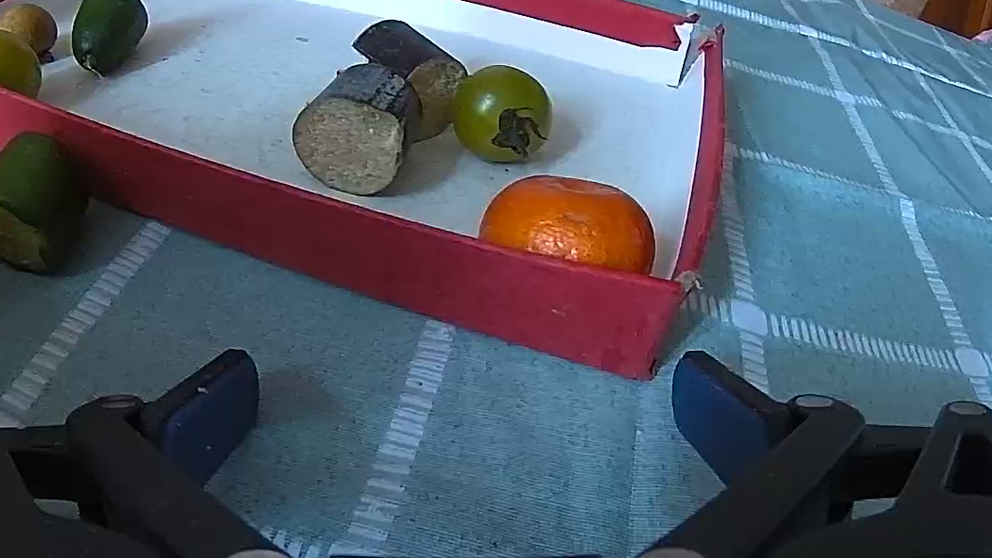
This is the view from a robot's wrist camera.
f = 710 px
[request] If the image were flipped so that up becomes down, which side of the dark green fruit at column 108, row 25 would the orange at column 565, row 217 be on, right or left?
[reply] right
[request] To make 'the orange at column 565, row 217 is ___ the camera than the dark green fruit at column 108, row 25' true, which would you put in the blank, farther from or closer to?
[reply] closer to
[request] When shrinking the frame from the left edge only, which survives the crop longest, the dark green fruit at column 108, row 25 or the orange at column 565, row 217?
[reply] the orange
